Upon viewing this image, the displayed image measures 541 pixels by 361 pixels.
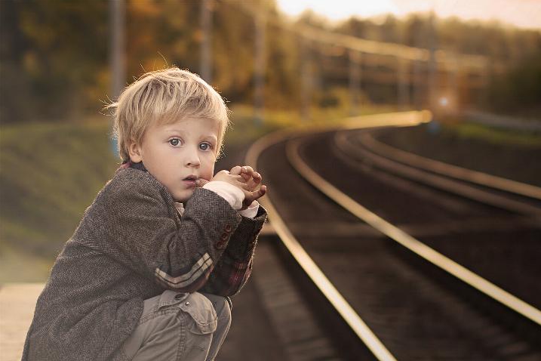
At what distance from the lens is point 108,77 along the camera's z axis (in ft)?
104

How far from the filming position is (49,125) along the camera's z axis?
937 inches

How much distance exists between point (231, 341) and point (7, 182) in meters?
10.7

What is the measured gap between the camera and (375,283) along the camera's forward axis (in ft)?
24.8

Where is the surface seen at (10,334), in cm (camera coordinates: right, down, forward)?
(-126, 75, 411)

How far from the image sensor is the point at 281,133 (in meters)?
44.7

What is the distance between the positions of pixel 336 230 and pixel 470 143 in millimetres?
17348

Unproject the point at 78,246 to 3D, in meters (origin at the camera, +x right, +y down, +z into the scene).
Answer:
(-0.64, 0.22, 2.84)

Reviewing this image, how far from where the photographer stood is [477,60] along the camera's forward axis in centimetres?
7368

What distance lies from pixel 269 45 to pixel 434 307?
66.2 m

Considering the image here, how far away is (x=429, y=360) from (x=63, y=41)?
2576 centimetres

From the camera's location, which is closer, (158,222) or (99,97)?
(158,222)

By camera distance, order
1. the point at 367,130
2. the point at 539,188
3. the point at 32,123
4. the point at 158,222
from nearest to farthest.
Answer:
the point at 158,222, the point at 539,188, the point at 32,123, the point at 367,130

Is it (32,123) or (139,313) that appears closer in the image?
(139,313)

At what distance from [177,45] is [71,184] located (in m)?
20.4

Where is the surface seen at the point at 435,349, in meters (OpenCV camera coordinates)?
(1.05, 1.07, 5.37)

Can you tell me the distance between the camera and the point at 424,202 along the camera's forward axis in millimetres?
14632

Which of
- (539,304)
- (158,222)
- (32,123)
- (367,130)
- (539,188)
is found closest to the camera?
(158,222)

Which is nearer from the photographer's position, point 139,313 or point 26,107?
point 139,313

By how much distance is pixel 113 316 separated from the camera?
109 inches

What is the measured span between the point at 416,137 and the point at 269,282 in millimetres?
28202

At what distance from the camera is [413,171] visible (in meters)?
21.4

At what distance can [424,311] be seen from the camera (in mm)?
6445
